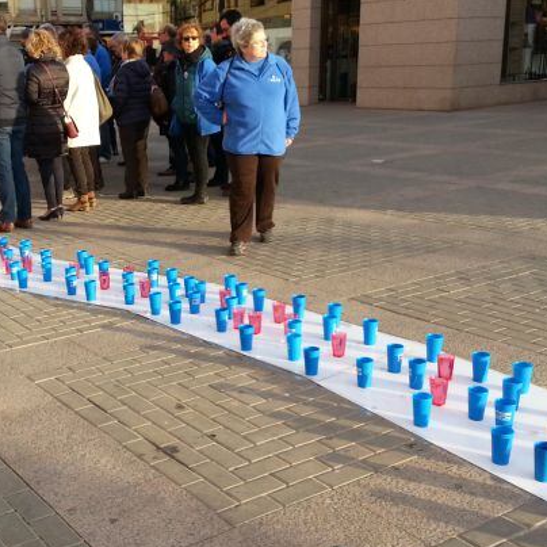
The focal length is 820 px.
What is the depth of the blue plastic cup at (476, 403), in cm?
400.0
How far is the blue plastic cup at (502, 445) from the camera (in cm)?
357.6
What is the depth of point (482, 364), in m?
4.43
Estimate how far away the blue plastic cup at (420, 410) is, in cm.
396.7
